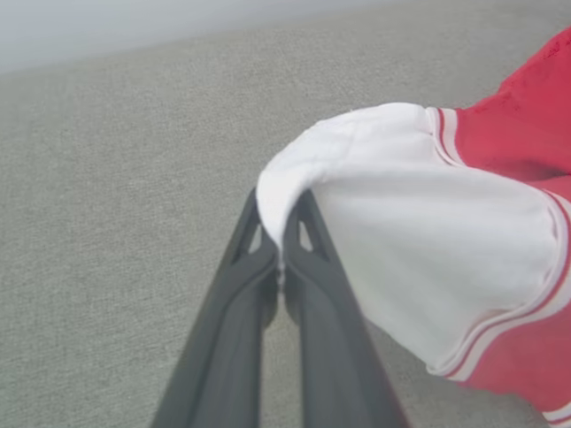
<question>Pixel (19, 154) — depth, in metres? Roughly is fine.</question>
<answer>0.35 m</answer>
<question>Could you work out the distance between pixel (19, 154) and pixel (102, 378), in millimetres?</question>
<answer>207 mm</answer>
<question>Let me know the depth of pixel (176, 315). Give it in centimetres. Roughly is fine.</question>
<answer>27 cm</answer>
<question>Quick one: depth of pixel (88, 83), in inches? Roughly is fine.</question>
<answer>16 in</answer>
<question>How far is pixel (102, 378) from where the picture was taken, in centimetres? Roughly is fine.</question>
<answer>25 cm</answer>
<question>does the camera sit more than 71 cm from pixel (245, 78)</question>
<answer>no</answer>
